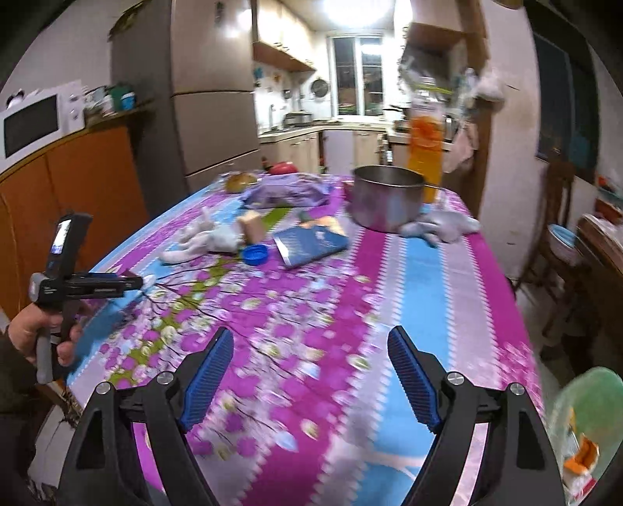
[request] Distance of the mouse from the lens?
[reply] not in the image
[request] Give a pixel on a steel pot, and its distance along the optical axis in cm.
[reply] (386, 197), 35.5 centimeters
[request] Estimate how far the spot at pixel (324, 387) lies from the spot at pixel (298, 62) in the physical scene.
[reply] 312.2 centimeters
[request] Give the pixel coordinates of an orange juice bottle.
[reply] (426, 156)
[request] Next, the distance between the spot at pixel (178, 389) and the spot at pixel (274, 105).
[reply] 300.3 centimeters
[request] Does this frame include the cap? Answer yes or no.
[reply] yes
